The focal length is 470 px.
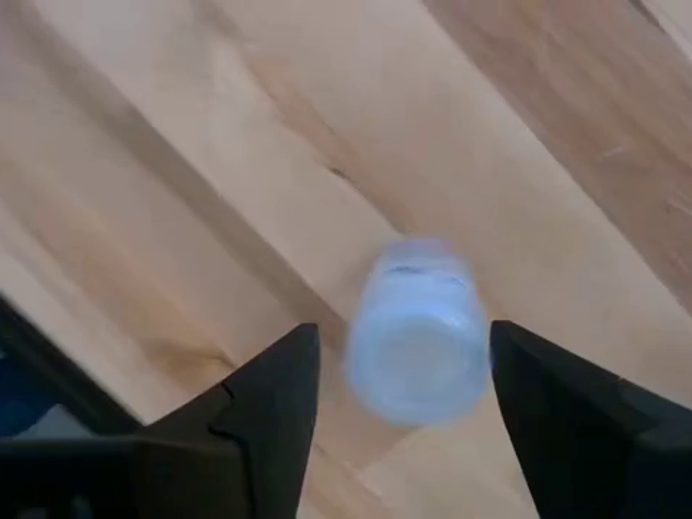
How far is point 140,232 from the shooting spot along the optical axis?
17.1 cm

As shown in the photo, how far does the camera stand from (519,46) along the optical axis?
13.5cm

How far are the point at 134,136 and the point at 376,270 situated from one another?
0.094 metres

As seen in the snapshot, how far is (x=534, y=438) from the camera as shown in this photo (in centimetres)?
8.3

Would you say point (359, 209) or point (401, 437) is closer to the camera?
point (359, 209)

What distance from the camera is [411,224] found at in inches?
6.09

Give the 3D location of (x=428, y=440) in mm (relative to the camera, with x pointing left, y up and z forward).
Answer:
(-32, -69, 176)

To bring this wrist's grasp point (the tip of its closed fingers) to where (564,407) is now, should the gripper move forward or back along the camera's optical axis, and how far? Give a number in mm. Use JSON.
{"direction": "back", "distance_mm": 36}

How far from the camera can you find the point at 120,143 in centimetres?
16.3

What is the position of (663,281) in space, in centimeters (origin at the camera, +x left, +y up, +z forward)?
(-10.4, -0.7, 14.6)

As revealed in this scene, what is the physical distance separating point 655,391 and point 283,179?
14.8 centimetres

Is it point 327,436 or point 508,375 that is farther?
point 327,436

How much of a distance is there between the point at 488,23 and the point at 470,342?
9.3cm

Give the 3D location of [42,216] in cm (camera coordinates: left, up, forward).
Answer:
(11.1, 1.6, 17.5)

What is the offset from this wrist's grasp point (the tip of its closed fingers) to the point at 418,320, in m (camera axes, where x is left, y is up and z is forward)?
(-0.001, 0.004, 0.001)

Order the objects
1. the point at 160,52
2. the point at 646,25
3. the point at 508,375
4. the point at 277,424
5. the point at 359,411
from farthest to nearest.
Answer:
the point at 359,411
the point at 160,52
the point at 646,25
the point at 508,375
the point at 277,424

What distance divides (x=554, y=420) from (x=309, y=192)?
10.6 centimetres

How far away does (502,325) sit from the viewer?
0.101 m

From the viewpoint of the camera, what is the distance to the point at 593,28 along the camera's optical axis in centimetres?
13.1

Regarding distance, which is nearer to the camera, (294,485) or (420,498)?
(294,485)

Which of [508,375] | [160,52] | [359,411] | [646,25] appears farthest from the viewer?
[359,411]

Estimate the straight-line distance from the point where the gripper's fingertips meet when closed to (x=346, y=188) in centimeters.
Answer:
6.4

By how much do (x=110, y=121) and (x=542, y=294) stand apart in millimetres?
158

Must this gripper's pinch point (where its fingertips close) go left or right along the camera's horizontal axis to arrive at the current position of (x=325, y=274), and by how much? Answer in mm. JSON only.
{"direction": "left", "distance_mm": 23}

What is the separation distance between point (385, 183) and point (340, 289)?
0.040m

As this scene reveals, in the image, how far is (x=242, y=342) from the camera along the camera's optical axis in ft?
0.579

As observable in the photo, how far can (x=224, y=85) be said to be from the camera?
152 millimetres
